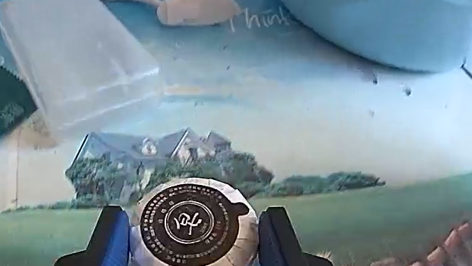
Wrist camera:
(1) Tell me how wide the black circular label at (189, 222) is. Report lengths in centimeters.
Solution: Approximately 2.8 centimeters.
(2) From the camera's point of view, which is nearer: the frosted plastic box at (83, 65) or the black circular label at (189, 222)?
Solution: The black circular label.
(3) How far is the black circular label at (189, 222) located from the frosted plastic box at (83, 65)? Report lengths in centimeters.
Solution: Approximately 11.3 centimeters.
